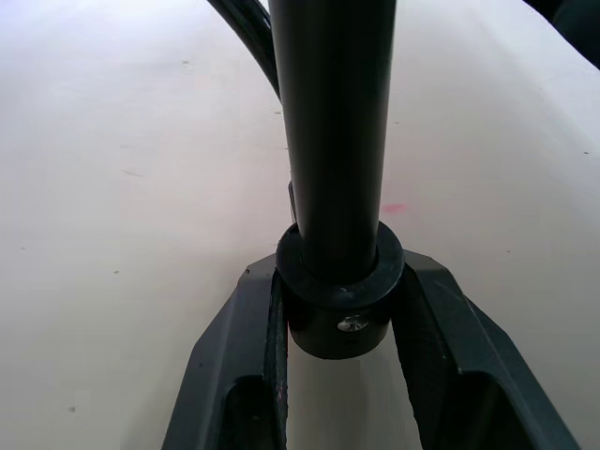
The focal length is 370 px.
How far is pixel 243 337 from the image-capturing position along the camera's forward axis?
6.3 centimetres

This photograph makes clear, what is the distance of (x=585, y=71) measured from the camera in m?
0.215

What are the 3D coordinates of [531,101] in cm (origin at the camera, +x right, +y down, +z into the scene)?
(12.6, -6.7, 19.9)

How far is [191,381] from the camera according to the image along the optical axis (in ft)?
0.198

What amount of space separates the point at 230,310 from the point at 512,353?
0.162 ft

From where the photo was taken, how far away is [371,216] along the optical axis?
0.067 meters

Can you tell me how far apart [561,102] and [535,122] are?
0.085ft

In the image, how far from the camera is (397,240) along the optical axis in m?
0.080

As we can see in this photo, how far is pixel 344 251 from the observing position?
6.9 centimetres

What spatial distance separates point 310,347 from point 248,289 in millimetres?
22

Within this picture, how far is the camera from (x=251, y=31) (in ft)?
0.250

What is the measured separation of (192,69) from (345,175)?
7.78 inches

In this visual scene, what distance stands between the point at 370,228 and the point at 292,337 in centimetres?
3.5

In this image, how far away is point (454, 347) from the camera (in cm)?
6.1

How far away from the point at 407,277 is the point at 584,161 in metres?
0.143

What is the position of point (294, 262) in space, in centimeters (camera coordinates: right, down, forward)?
(-0.1, 0.8, 7.8)

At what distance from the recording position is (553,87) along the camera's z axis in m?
0.206

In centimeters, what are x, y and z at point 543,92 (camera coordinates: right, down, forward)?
(13.6, -7.4, 20.4)
